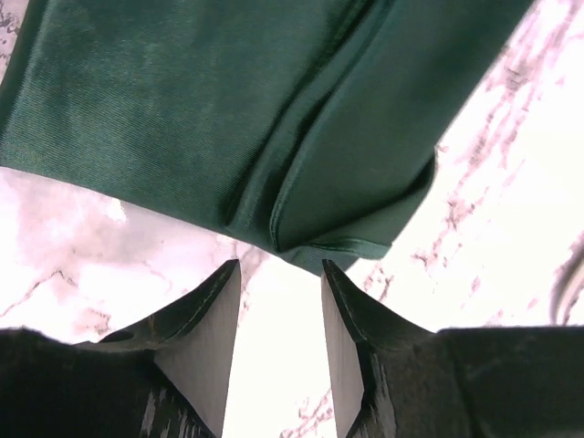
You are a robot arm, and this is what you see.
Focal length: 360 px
<question>Say how much deeper the napkin at pixel x=319, y=239 sits than the surface at x=108, y=17. (in inches)</question>
<answer>3.0 in.</answer>
<question>the surface at x=101, y=116 further from lens than the surface at x=494, y=173
Yes or no?</question>
<answer>No.</answer>
<question>Tell me how far into the scene the surface at x=531, y=159 sits, measured from the camera. (in inches)</question>
<answer>9.2 in.</answer>
<question>Identify whichever of the surface at x=255, y=150 and the surface at x=297, y=394 lies farther from the camera.</question>
<answer>The surface at x=297, y=394.</answer>
